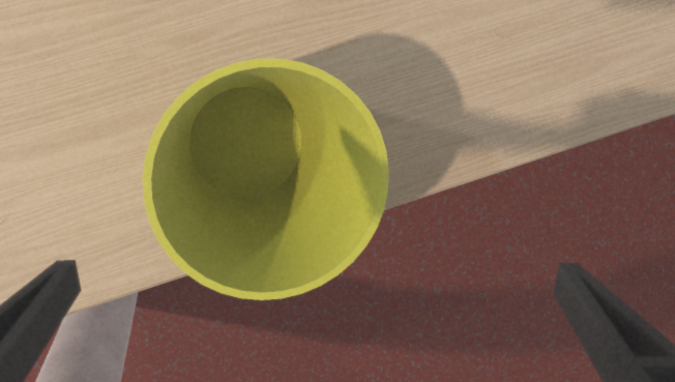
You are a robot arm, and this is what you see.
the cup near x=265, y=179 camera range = 0.314 meters
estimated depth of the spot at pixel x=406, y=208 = 1.112 meters
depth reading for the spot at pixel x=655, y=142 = 1.204 meters
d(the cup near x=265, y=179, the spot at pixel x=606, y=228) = 1.074 meters
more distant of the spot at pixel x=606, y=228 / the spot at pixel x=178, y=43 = the spot at pixel x=606, y=228
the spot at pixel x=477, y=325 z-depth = 1.206 meters
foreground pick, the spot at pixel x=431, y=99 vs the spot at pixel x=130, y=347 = the spot at pixel x=431, y=99
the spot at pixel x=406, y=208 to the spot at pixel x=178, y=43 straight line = 0.851 meters
